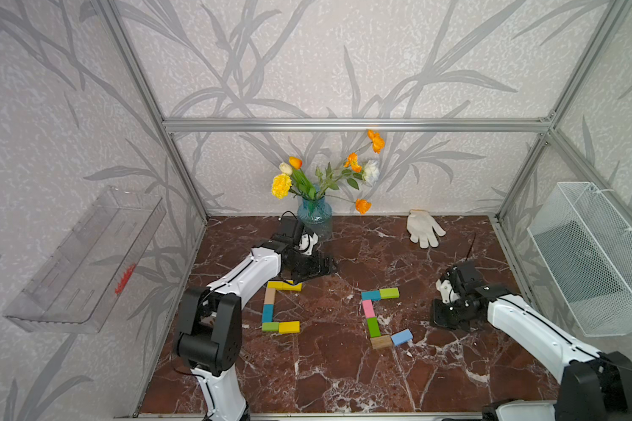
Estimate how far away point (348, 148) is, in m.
1.057
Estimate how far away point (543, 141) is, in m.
0.991
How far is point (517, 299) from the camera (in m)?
0.593
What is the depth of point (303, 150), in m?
1.060
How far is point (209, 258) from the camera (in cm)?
110.8
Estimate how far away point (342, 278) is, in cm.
105.3
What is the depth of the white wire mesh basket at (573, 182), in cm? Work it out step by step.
Physical span ≈ 9.7 cm
Opposite edges: (555, 183), (591, 181)
Span in the image = sqrt((591 - 555)^2 + (183 - 181)^2) = 36 px
Focal length ≈ 310 px
Distance = focal length * physical span / span in the image = 310 * 9.7 / 36 = 83.5 cm
